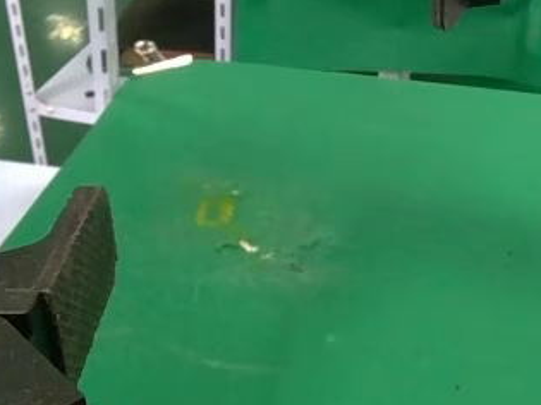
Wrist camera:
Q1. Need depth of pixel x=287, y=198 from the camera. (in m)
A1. That's 0.672 m.

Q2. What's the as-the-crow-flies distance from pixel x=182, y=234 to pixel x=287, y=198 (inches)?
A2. Looks like 4.0 in.

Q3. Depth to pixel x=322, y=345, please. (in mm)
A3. I'd say 540 mm.

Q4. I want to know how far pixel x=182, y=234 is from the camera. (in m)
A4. Maybe 0.631 m.

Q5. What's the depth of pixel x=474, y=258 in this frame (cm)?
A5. That's 62.1 cm.

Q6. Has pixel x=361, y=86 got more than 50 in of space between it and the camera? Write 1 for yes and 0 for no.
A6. 0

